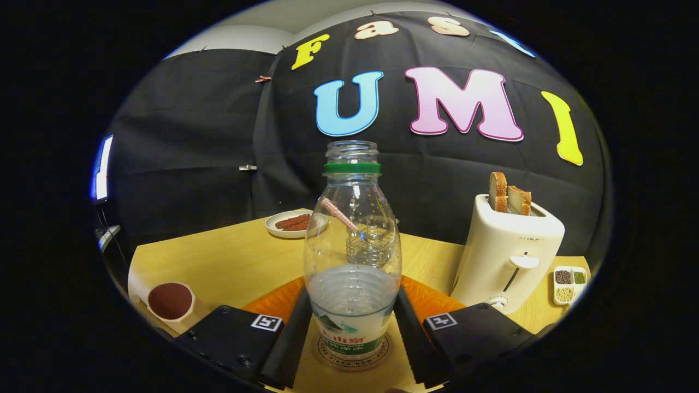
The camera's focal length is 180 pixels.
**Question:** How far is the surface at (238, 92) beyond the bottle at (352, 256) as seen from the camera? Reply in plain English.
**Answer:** 25.2 in, approximately.

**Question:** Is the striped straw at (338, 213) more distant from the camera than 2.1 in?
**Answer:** Yep.

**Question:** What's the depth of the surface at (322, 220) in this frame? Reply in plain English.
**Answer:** Roughly 3.7 in from the viewpoint.

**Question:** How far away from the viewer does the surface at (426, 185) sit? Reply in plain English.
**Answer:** Its depth is about 19.0 in.

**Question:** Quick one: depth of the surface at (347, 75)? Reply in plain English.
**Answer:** Its depth is about 21.1 in.

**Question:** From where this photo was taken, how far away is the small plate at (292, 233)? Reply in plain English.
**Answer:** Approximately 18.2 in.

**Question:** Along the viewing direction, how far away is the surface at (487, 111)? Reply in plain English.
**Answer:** Somewhere near 12.5 in.

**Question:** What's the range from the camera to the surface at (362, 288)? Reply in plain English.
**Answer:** It's 3.5 in away.

